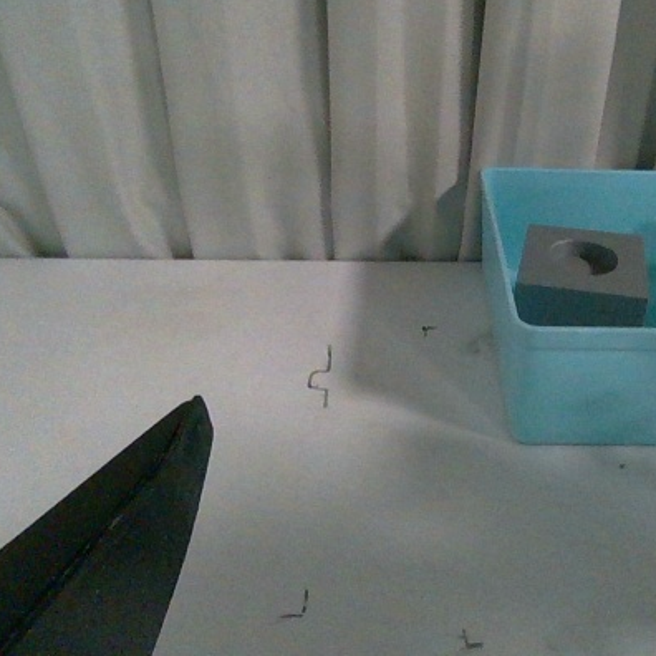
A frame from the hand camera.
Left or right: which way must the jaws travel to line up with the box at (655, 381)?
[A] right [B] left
[A] right
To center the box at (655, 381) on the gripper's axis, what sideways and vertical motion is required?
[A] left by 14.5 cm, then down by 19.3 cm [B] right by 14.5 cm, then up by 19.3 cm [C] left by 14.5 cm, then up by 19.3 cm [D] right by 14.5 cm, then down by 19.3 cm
[D] right by 14.5 cm, then down by 19.3 cm
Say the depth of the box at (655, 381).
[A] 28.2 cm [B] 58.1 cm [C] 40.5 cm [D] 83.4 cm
[C] 40.5 cm
